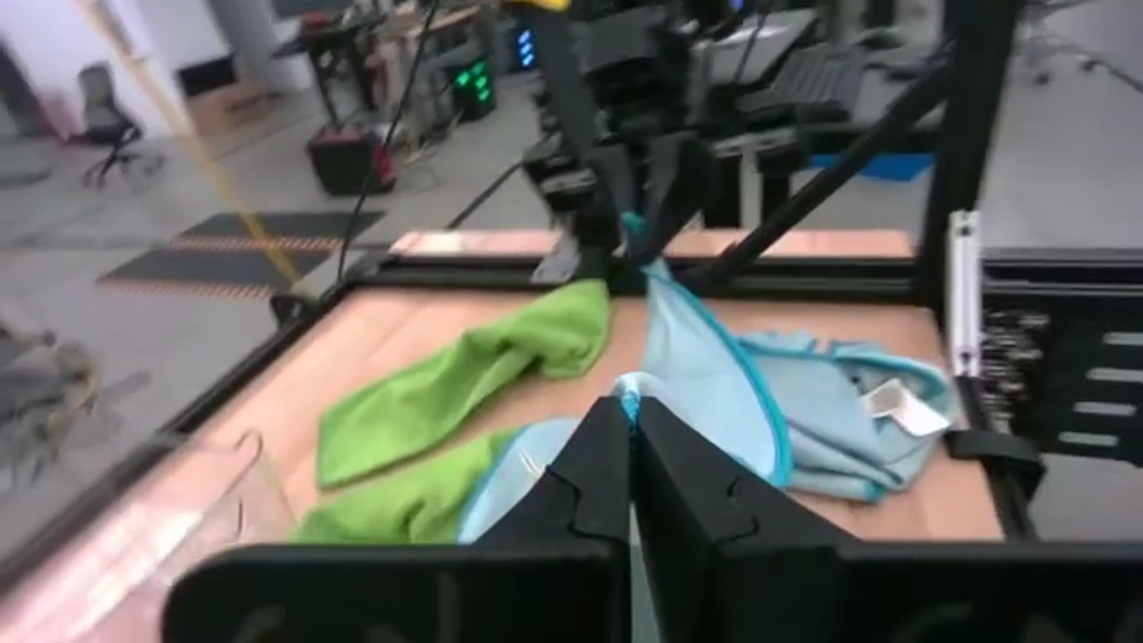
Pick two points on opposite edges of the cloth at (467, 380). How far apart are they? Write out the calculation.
Actual size ≈ 32.6 cm
Opposite edges: (317, 455), (609, 311)
Apparent size = √((609 − 317)² + (455 − 311)²) = 326 px
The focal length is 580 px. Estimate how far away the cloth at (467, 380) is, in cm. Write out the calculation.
Depth = focal length × actual size ÷ apparent size = 580 × 32.6 ÷ 326 = 58.0 cm
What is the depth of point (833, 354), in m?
0.51
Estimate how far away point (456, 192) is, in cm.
349.0
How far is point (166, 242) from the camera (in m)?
3.52
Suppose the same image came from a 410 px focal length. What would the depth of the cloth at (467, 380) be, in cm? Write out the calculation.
Depth = focal length × actual size ÷ apparent size = 410 × 32.6 ÷ 326 = 41.0 cm
